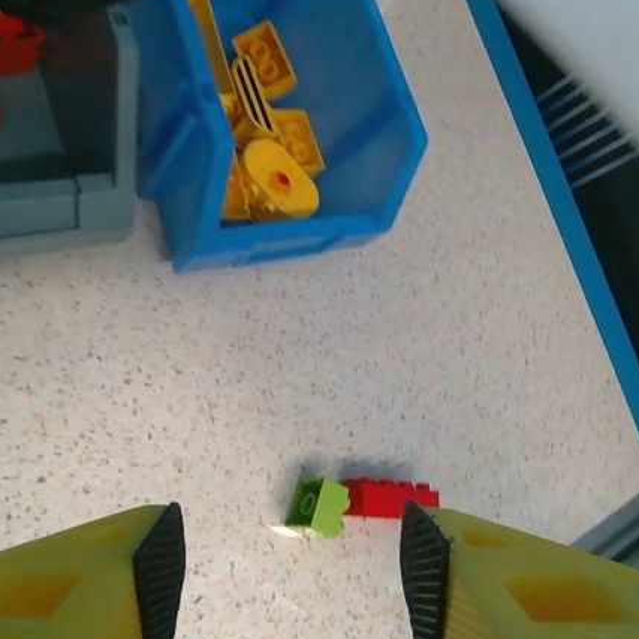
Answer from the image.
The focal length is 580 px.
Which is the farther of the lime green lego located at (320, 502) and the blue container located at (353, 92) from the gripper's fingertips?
The blue container
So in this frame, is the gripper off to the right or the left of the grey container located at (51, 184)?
Right
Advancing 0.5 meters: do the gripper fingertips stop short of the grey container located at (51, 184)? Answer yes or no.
No
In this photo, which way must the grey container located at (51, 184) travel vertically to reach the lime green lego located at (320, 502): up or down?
Down
